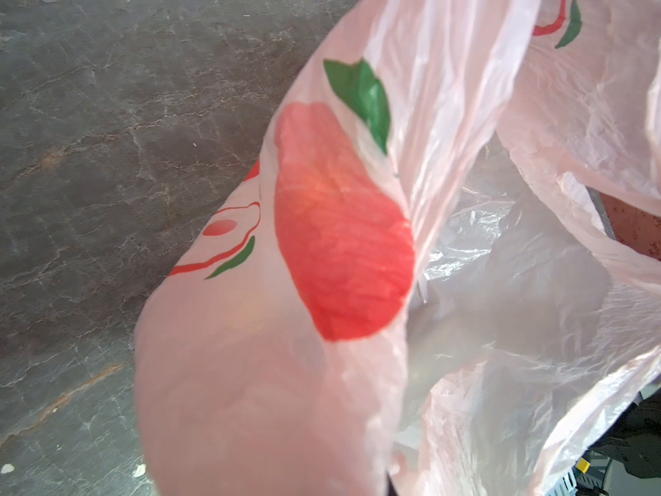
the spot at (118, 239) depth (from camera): 24.9 cm
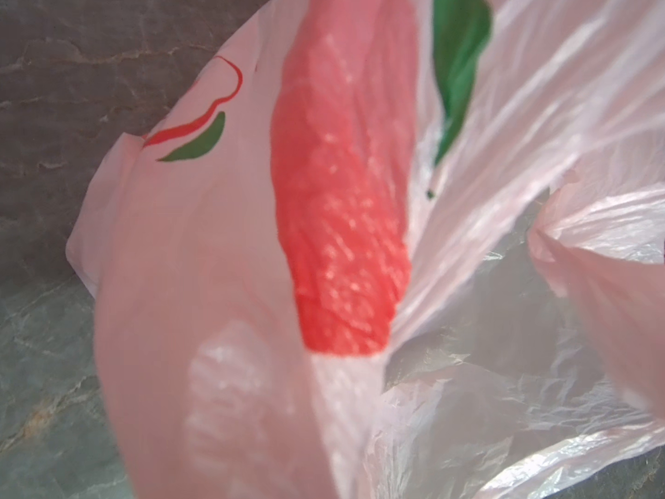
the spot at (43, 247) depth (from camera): 17.0 cm
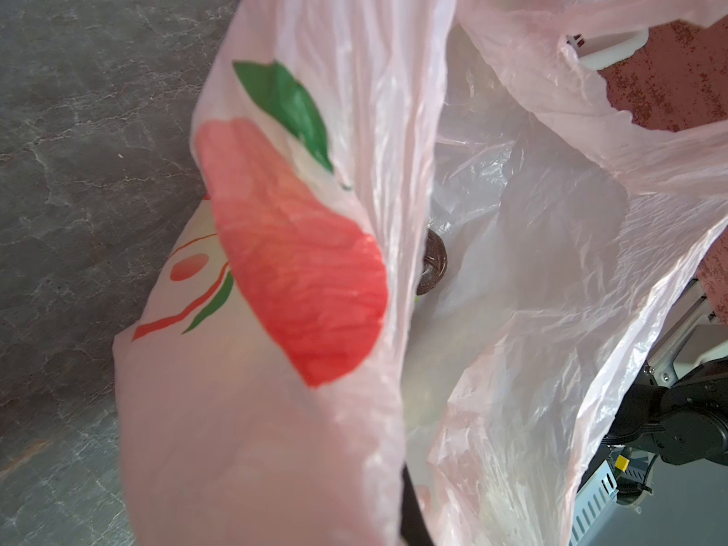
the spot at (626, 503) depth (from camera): 34.4 cm
